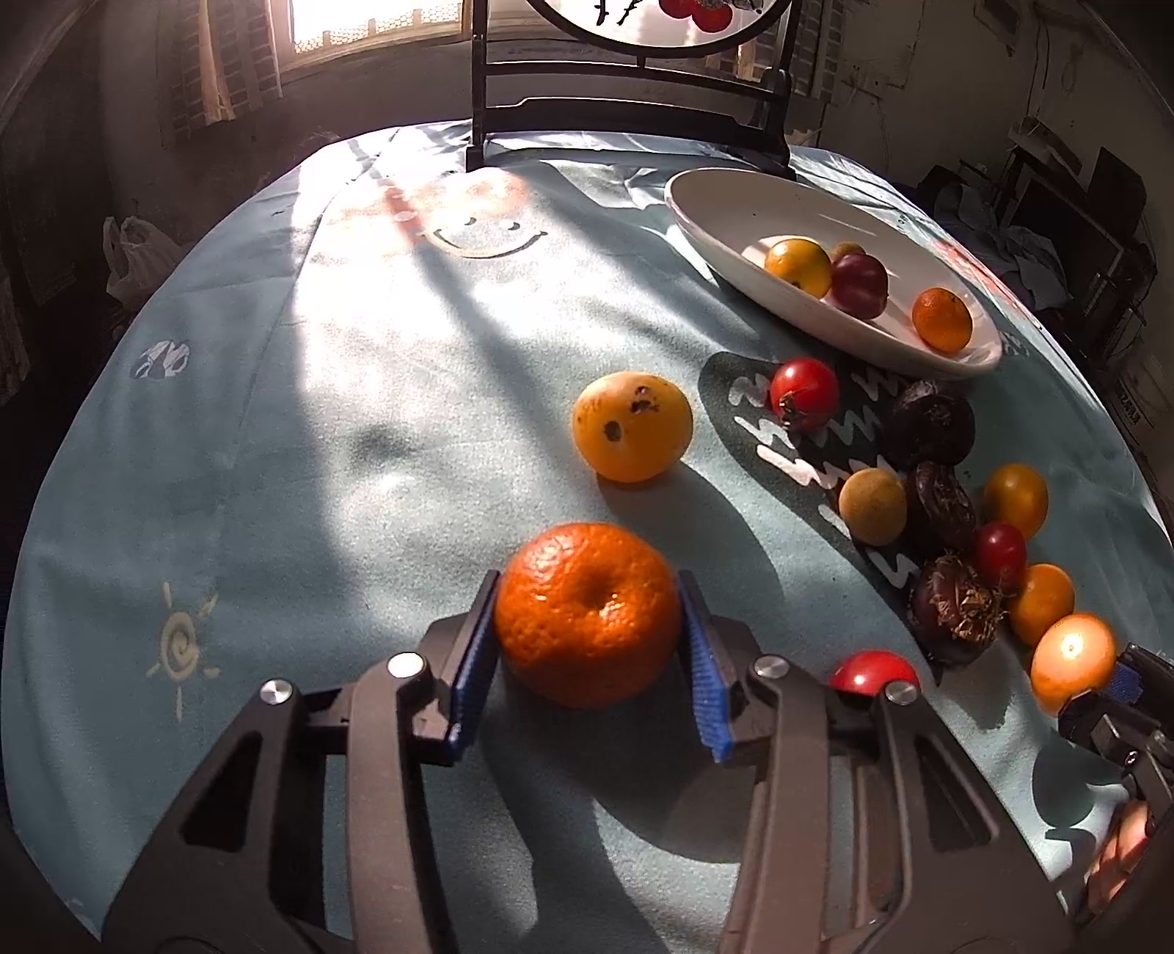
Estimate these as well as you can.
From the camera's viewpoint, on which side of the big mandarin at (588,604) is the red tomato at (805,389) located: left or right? right
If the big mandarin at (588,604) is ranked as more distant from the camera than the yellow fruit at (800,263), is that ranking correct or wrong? wrong
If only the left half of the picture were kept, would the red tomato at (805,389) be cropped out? yes
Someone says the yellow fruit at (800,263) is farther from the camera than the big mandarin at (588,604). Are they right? yes
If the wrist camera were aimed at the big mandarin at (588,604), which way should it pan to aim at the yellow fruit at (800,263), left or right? right
